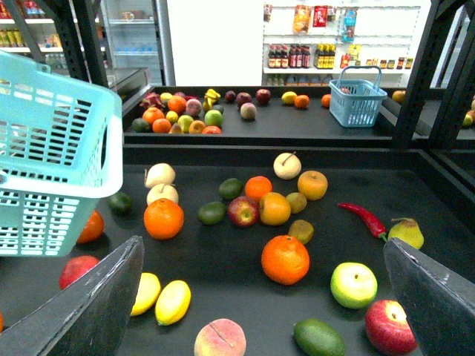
- The avocado at <320, 337> — how much sideways and how much up or down to line up?
A: left: 121 mm, up: 372 mm
B: right: 121 mm, up: 372 mm
C: right: 121 mm, down: 372 mm
D: left: 121 mm, down: 372 mm
- C
- What distance is the peach at <220, 339> from the robot's fingertips?
A: 406 mm
B: 1779 mm
C: 850 mm
D: 3725 mm
- A
- remaining TCP advance to the avocado at <320, 337>?
A: 200 mm
B: 355 mm
C: 112 mm
D: 632 mm
- A
